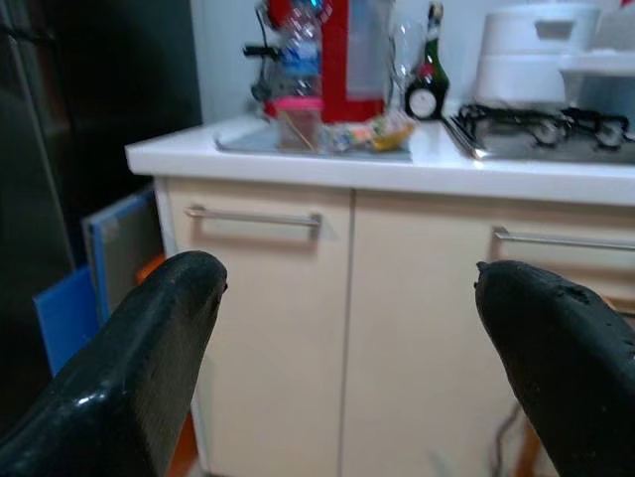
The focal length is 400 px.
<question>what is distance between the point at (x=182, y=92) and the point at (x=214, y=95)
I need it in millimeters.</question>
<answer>115</answer>
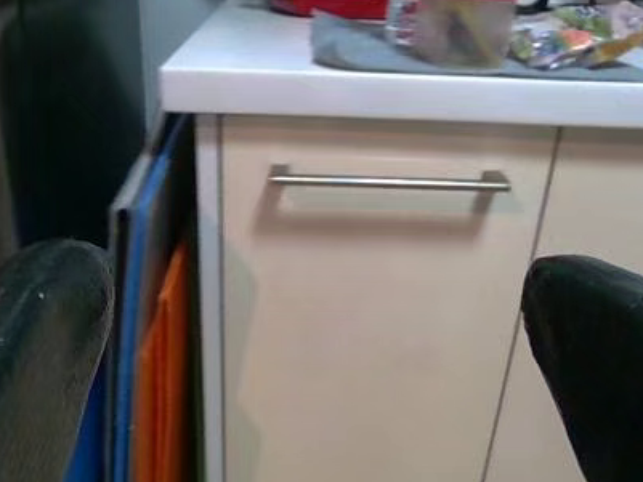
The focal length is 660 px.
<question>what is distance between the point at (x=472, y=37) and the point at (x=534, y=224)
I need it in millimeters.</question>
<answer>173</answer>
